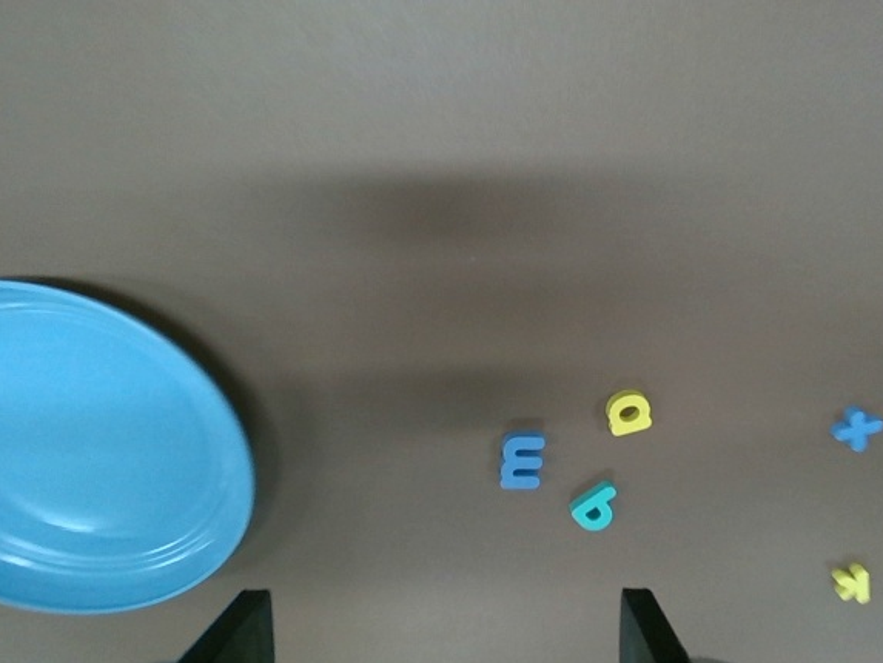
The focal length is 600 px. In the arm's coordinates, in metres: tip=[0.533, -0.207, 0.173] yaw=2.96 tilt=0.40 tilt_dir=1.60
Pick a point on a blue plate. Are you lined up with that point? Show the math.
Blue plate: at (122, 478)
Going straight down, the gripper lands at: (434, 343)
Gap right in the picture ≈ -0.177 m
Gap up in the picture ≈ -0.065 m
Picture right, in the arm's axes = (cos(yaw), sin(yaw)) = (cos(2.96), sin(2.96)) = (-0.984, 0.181)
Picture up, in the arm's axes = (-sin(yaw), cos(yaw)) = (-0.181, -0.984)
Move = gap right * picture right + gap up * picture up = -0.177 * (-0.984, 0.181) + (-0.065) * (-0.181, -0.984) = (0.186, 0.032) m
New position = tip + move = (0.533, -0.207) + (0.186, 0.032) = (0.719, -0.175) m
Length of the move = sqrt(0.186^2 + 0.032^2) = 0.189 m
Lined up (within 0.02 m)? 0.189 >= 0.02, so no
